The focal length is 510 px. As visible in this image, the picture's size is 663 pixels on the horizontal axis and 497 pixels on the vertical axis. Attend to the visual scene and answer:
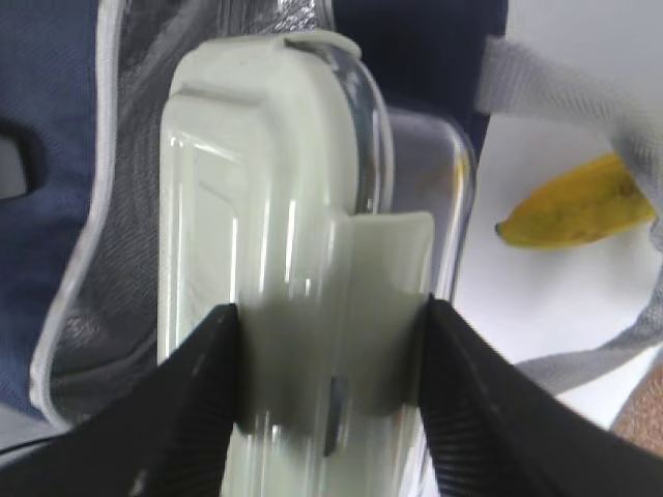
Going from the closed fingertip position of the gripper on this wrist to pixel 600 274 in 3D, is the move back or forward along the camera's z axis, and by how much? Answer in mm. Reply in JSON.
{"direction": "forward", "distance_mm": 149}

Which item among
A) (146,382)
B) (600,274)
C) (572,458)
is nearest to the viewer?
(572,458)

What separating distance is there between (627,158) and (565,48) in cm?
6.9

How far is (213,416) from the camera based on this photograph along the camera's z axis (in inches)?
3.49

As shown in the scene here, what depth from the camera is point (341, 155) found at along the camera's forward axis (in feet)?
0.31

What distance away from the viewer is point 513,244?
285mm

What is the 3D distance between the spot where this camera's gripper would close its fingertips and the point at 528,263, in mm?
208

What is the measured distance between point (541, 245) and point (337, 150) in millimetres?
213

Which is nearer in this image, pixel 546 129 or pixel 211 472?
pixel 211 472

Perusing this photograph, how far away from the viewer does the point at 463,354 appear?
90mm

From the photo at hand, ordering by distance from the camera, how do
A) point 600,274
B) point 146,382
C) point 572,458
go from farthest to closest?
point 600,274, point 146,382, point 572,458

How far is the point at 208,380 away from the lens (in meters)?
0.09

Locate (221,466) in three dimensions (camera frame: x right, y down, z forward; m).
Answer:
(-0.021, 0.045, 0.096)

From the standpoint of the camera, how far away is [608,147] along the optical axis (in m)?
0.26

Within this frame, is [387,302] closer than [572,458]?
No

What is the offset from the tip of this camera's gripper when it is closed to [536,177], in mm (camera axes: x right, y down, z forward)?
(115, -54, 167)

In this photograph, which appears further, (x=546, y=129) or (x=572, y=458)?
(x=546, y=129)

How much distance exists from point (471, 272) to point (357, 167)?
0.24 m

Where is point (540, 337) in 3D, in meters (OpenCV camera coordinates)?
(0.118, 0.062, 0.293)

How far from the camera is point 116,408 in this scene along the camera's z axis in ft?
0.25

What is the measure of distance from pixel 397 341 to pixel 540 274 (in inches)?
8.55

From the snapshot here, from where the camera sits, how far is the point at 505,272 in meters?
0.31

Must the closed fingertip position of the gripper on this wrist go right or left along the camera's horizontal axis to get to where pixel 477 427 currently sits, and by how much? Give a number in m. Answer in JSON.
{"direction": "right", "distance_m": 0.022}

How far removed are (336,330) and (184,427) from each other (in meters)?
0.03

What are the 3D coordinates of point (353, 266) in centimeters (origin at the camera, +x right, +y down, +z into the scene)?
(0.4, 0.7, 9.5)

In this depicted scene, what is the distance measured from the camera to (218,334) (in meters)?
0.10

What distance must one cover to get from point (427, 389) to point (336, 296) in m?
0.03
